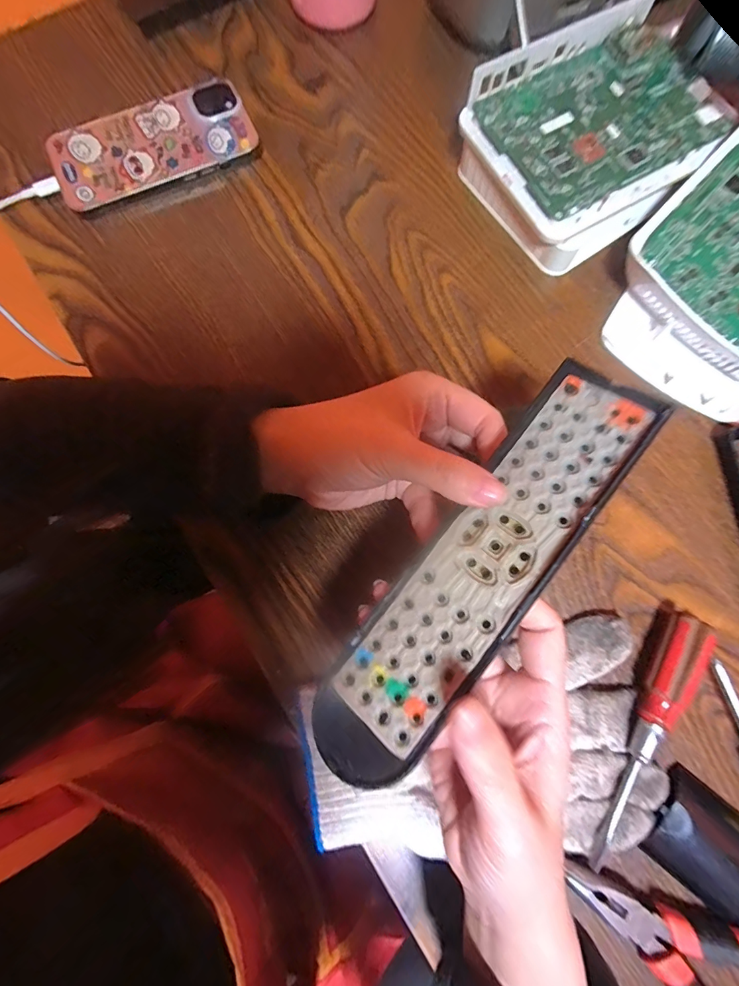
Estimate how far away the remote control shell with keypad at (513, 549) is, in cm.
17.6
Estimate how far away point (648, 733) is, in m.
0.230
